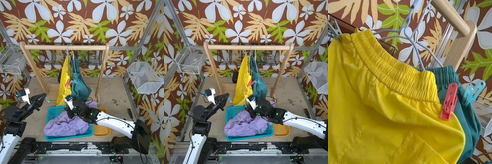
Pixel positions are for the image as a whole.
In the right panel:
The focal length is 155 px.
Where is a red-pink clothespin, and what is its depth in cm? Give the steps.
Position in the image: (448, 101)
Edges: (445, 120), (455, 83)
Span in the image = sqrt((455 - 445)^2 + (120 - 83)^2) = 38 px
True span ≈ 5.8 cm
Distance = focal length * true span / span in the image = 155 * 5.8 / 38 = 23.7 cm
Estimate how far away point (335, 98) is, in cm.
33.6
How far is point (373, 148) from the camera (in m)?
0.279
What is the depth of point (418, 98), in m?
0.247
